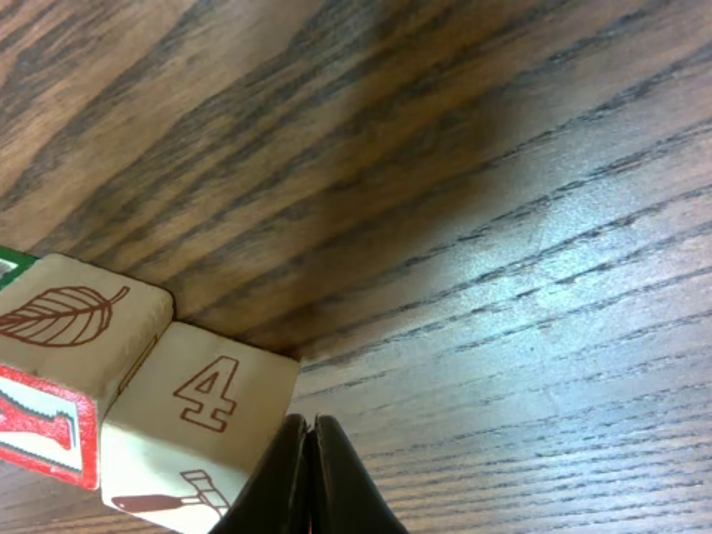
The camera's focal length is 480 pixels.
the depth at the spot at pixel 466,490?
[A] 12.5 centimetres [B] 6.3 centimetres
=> A
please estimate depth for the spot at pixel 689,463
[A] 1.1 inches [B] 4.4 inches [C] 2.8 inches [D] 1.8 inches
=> B
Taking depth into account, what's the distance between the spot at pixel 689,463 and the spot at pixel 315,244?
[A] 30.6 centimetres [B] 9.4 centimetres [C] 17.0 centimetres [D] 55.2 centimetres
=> B
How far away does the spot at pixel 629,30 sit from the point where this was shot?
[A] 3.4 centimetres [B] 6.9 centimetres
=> B
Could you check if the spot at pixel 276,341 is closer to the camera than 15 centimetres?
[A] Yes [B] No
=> A
